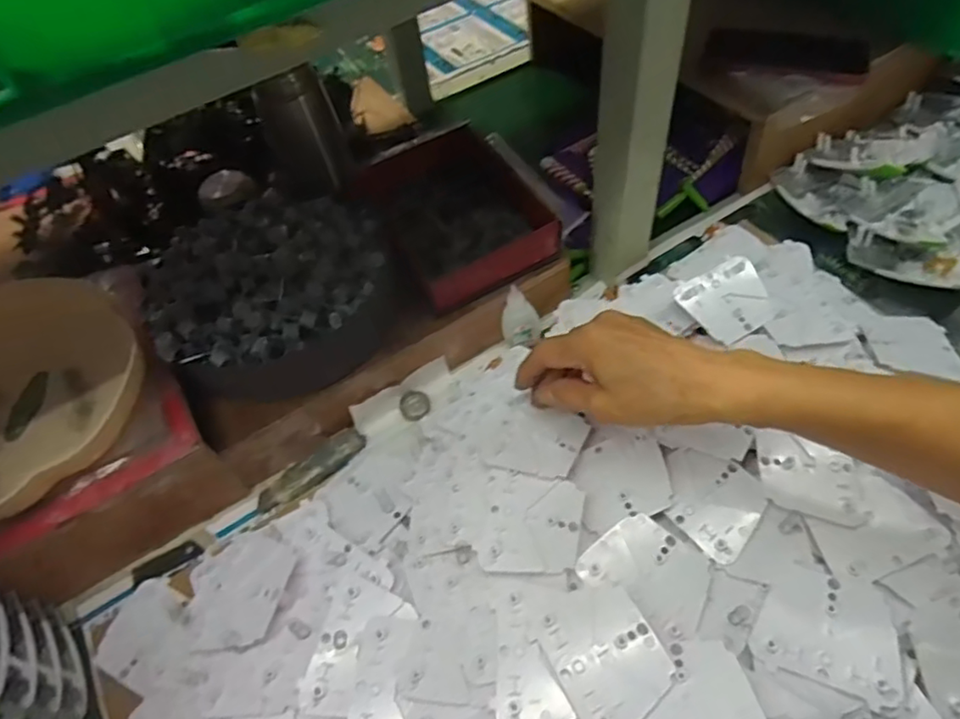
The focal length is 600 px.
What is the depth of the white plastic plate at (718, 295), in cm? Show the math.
Opposite edges: (678, 305), (753, 264)
Physical size: about 7.4 cm
Apparent size = sqrt((753 - 678)^2 + (305 - 264)^2) = 85 px
Depth = focal length * physical size / apparent size = 600 * 7.4 / 85 = 52.2 cm
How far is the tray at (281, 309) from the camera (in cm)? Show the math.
Opposite edges: (142, 296), (393, 296)
Physical size: about 22.1 cm
Apparent size = 393 - 142 = 251 px
Depth = focal length * physical size / apparent size = 600 * 22.1 / 251 = 52.8 cm
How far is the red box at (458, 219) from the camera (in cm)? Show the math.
Opposite edges: (414, 139), (508, 283)
Physical size: about 16.3 cm
Apparent size = sqrt((508 - 414)^2 + (283 - 139)^2) = 172 px
Depth = focal length * physical size / apparent size = 600 * 16.3 / 172 = 56.9 cm
